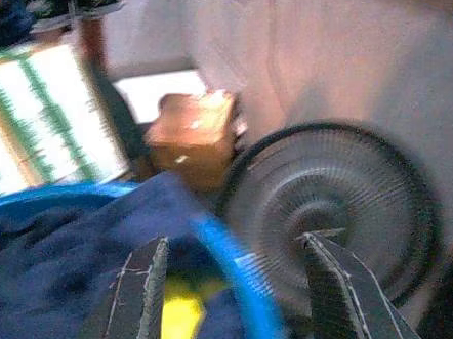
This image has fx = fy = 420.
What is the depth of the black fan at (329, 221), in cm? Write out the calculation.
Real size: about 26.3 cm
Edge pixels: (259, 267), (413, 166)
Size in the image = sqrt((413 - 259)^2 + (267 - 166)^2) = 184 px
Distance from the camera = focal length * real size / size in the image = 420 * 26.3 / 184 = 60.0 cm
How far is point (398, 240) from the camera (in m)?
0.61
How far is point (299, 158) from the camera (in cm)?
61.7
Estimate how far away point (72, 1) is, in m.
1.12
